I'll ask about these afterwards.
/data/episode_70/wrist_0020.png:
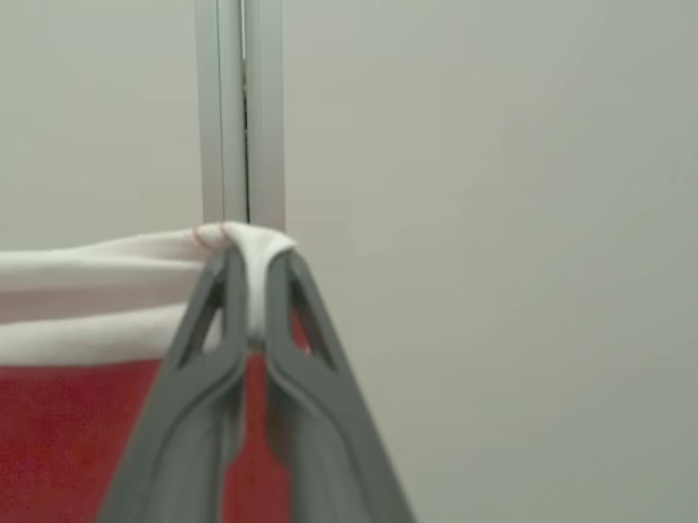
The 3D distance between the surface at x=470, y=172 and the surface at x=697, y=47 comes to 19 cm.
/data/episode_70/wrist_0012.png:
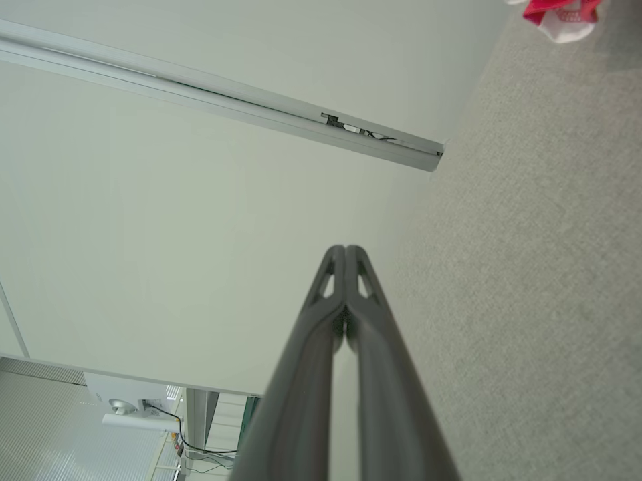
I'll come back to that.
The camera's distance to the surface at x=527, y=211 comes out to 20 cm.
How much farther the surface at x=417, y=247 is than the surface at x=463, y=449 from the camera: 16 cm.
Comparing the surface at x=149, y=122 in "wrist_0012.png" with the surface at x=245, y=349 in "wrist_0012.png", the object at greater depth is the surface at x=245, y=349 in "wrist_0012.png".
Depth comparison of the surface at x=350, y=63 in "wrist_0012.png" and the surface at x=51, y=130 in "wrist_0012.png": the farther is the surface at x=51, y=130 in "wrist_0012.png".
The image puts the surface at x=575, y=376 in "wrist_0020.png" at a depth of 56 cm.
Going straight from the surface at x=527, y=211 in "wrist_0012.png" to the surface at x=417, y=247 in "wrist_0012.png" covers 17 cm.
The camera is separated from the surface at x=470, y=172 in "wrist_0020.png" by 55 cm.
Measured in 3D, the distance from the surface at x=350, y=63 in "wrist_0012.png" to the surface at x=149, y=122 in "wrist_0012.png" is 41 cm.
